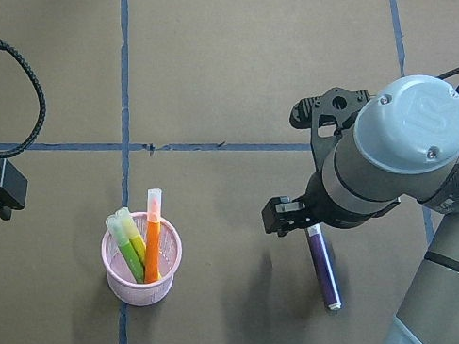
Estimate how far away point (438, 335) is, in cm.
52.6
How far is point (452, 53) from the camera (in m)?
0.95
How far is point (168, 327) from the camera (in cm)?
81.4
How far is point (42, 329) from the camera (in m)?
0.81
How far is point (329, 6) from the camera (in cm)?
98.5
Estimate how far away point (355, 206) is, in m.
0.62
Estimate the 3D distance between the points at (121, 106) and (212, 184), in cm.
17.0
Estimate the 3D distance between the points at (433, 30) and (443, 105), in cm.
54.7
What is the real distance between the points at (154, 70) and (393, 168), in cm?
48.9
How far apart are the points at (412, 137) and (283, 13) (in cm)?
53.9
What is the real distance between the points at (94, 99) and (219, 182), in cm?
21.2
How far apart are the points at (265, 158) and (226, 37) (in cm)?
20.4
